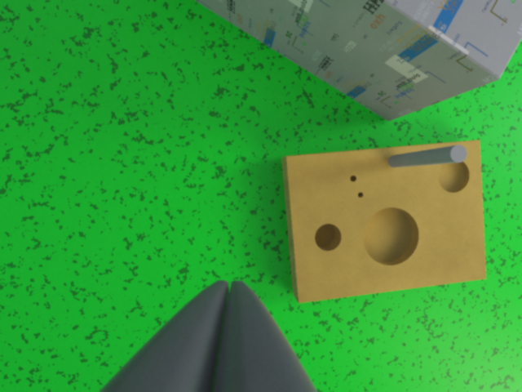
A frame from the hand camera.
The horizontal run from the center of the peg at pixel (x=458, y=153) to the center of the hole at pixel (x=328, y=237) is 79 mm.
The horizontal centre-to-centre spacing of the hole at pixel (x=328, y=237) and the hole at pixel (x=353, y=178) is 50 mm.
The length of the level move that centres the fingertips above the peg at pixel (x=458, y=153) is 139 mm.
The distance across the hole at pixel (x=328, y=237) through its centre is 21 mm.
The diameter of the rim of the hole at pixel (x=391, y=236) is 47 mm.
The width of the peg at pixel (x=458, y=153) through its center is 10 mm.
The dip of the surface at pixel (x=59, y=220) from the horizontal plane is 0 deg.
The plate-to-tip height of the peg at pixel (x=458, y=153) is 68 mm.
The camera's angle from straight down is 6 deg.
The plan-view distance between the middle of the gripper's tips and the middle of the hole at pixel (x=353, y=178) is 104 mm.
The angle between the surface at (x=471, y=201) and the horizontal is 0 deg.
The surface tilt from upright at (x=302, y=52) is 0 deg.
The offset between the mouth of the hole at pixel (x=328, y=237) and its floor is 15 mm.
